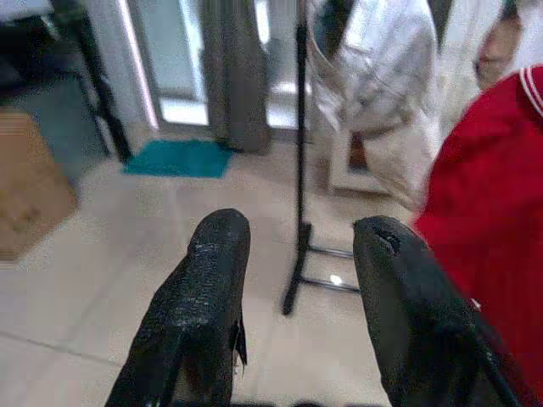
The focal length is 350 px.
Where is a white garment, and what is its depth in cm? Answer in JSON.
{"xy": [376, 91], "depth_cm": 63.1}
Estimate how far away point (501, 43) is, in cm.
70.9
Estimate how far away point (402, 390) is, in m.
0.071
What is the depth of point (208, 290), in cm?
6.6
